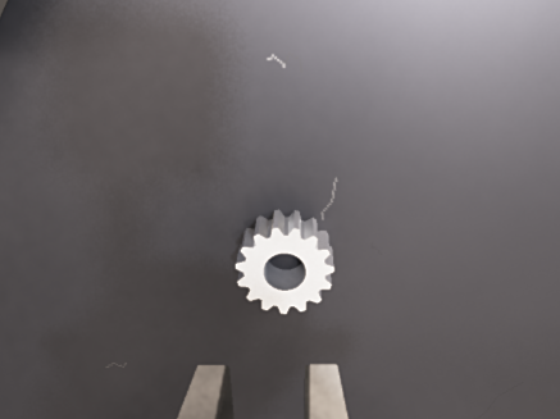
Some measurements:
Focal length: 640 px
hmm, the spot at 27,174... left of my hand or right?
My answer: left.
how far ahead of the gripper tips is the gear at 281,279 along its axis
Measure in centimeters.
About 6.6 cm along the axis.
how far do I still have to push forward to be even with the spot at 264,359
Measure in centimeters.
I'd say 7.3 cm.
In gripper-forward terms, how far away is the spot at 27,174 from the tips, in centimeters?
I'd say 7.3 cm.
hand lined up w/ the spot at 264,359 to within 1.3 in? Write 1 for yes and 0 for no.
0
